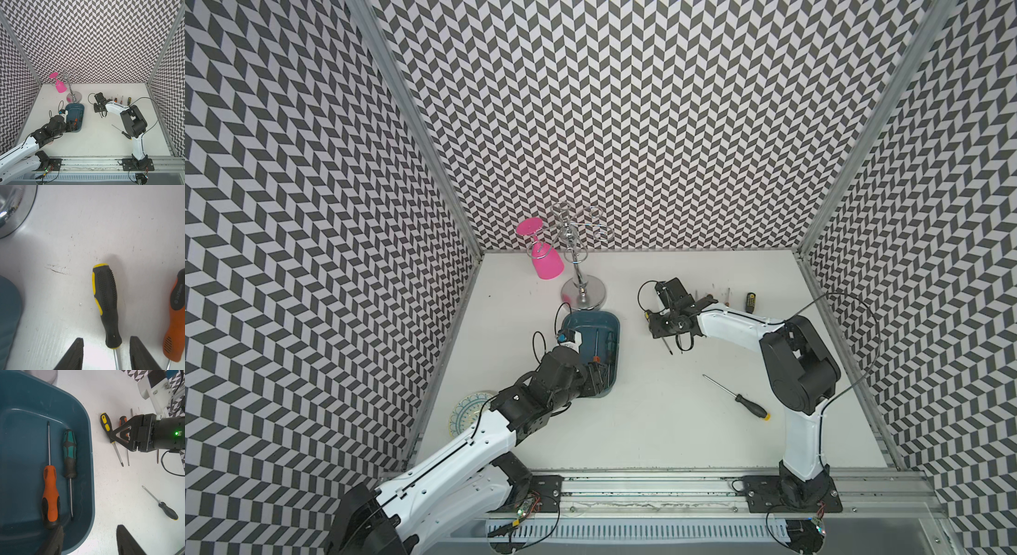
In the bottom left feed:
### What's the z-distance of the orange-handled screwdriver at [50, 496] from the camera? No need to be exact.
Close to 17 cm.

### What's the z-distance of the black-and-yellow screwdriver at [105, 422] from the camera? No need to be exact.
Close to 31 cm.

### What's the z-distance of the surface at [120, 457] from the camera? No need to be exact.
Close to 34 cm.

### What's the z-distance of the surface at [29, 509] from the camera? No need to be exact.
Close to 17 cm.

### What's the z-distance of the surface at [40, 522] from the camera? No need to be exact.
Close to 17 cm.

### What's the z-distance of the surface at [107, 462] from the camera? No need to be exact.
Close to 31 cm.

